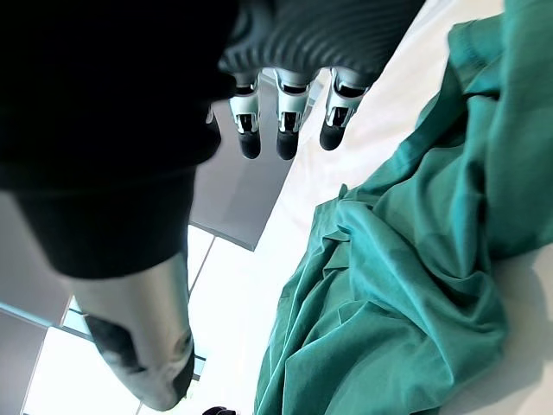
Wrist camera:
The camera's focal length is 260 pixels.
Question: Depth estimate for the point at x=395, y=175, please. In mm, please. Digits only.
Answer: 238

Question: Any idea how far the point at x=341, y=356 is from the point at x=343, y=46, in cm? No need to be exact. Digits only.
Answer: 17

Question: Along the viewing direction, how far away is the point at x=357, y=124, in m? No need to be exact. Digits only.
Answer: 0.47

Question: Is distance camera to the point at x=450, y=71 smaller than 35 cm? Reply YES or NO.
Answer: YES

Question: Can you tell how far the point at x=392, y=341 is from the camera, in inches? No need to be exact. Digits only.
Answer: 6

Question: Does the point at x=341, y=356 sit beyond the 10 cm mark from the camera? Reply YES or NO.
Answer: YES

